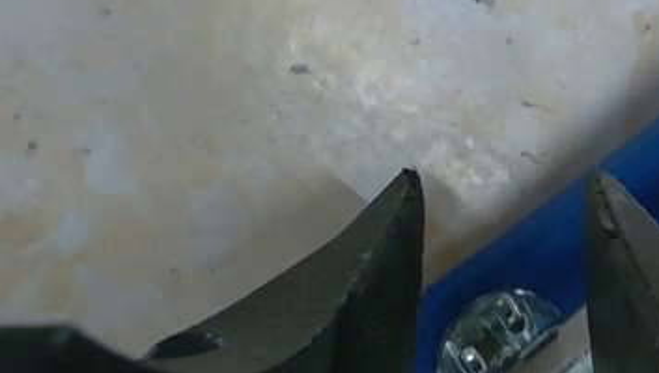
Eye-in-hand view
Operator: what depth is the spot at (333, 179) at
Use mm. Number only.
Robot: 166
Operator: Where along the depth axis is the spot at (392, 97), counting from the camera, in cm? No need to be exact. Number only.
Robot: 17
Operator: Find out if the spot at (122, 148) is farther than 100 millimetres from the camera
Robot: yes
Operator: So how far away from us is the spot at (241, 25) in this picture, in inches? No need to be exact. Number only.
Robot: 6
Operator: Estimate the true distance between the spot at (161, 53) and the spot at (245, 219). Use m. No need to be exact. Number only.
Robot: 0.03
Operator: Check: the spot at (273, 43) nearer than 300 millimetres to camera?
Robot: yes
